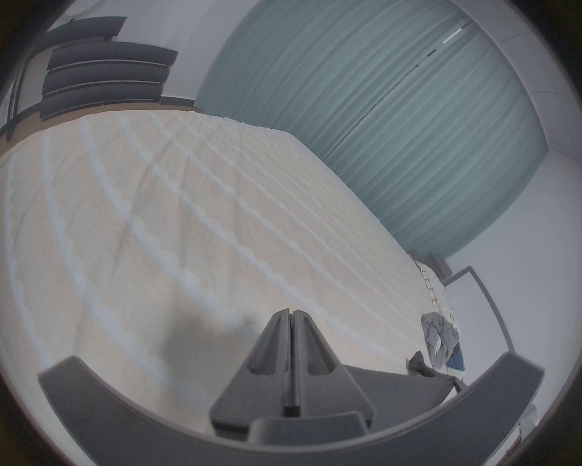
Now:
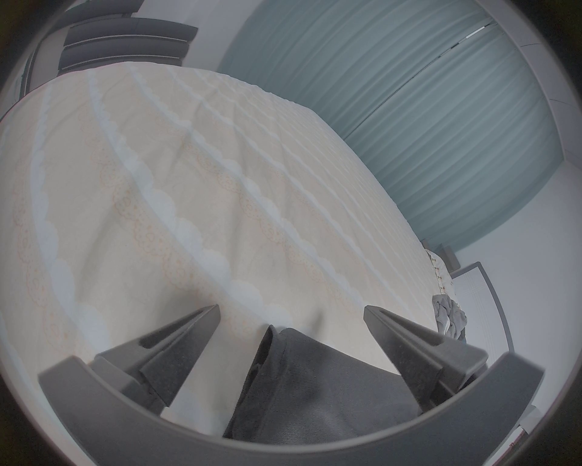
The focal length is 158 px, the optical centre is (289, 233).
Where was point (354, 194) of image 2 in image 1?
[325, 235]
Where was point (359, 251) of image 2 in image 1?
[322, 311]
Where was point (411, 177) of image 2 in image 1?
[394, 190]
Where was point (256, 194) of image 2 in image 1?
[196, 287]
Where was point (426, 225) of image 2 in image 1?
[414, 235]
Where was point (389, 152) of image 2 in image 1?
[371, 167]
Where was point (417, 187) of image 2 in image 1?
[402, 199]
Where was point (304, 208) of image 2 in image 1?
[253, 284]
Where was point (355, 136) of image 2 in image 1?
[336, 154]
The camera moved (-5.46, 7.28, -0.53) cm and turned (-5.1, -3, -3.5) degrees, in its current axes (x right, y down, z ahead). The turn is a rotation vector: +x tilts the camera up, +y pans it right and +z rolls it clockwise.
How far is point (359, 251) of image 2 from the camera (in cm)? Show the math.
Match in image 1: (322, 311)
Lens distortion: too large to triangulate
Depth ≈ 23.1 cm
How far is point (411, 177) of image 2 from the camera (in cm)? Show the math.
Match in image 1: (394, 190)
Lens distortion: too large to triangulate
Depth ≈ 116.2 cm
